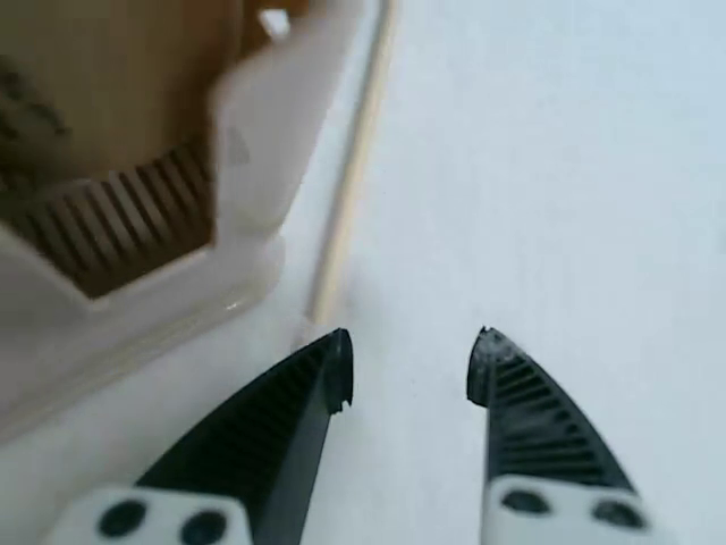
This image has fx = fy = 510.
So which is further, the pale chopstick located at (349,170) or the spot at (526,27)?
The spot at (526,27) sits farther back.
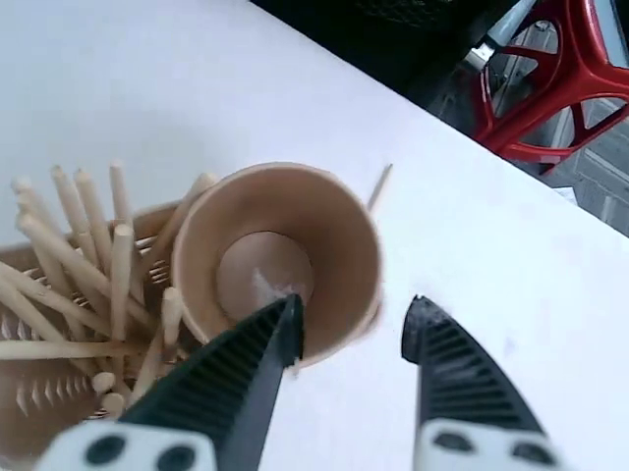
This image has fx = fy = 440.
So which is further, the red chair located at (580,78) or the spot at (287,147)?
The red chair located at (580,78) sits farther back.
